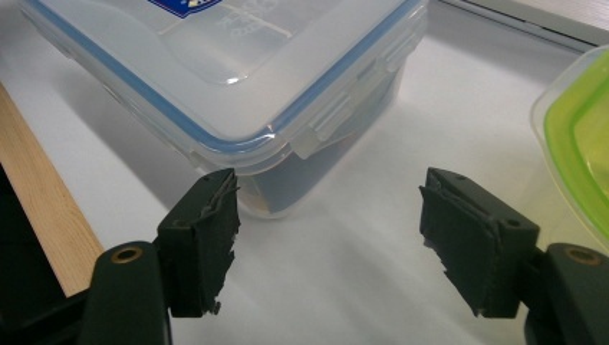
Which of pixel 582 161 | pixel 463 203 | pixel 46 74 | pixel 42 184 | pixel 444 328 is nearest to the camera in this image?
pixel 463 203

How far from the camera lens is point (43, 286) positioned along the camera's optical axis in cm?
17.2

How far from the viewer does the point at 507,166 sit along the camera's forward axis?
16.1cm

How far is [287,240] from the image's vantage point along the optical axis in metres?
0.155

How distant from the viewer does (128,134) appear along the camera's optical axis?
200mm

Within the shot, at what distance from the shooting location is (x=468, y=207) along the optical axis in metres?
0.077

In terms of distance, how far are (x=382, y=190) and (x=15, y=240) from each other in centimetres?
21.7

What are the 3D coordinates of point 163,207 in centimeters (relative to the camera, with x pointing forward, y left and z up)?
(17.2, 7.8, -2.0)

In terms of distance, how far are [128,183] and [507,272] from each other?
0.187 metres

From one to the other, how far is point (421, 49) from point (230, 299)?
19.2 cm

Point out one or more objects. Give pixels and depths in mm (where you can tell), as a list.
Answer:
- green lid (582, 135): 164 mm
- box (237, 78)

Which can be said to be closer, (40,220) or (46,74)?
(40,220)

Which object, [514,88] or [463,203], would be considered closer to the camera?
[463,203]

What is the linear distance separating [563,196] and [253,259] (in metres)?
0.152

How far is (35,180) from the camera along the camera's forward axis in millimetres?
191

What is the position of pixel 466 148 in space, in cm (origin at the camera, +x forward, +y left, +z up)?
(16.8, -8.8, 1.3)

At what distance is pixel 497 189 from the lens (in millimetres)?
155

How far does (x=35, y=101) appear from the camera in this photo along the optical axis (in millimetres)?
224
